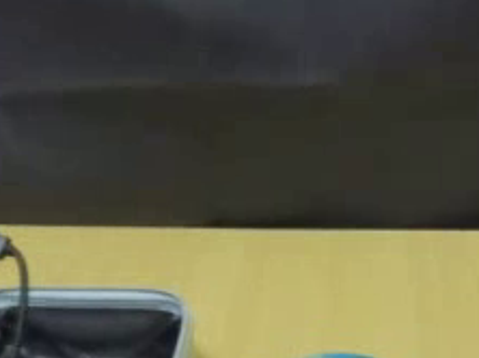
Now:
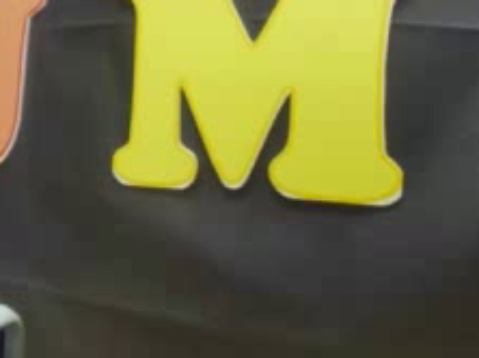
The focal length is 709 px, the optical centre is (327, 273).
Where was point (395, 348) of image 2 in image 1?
[391, 85]
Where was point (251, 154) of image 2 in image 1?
out of view
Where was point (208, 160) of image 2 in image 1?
out of view
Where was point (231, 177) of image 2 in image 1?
out of view
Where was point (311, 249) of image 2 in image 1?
out of view
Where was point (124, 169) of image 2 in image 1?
out of view
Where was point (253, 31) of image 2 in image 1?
out of view
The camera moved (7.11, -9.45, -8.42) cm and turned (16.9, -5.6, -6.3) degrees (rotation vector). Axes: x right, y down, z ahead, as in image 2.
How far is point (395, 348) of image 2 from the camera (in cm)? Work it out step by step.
Match in image 1: (391, 85)
Lens distortion: too large to triangulate
Depth ≈ 82.8 cm
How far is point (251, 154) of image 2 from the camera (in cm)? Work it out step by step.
Match in image 1: out of view, so can't triangulate
Depth ≈ 80.8 cm
